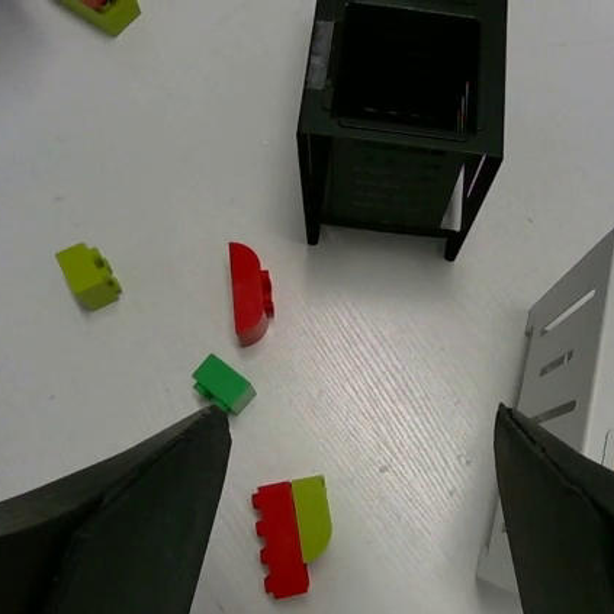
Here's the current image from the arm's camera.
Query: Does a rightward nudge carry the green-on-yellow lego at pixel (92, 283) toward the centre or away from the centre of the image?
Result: Toward the centre.
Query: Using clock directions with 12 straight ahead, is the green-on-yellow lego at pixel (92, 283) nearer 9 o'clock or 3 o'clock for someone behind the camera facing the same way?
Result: 9 o'clock.
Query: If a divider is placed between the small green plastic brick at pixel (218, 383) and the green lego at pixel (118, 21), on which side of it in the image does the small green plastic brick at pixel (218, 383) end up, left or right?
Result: Right.
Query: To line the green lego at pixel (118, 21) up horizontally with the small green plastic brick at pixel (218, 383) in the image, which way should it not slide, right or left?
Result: Left.
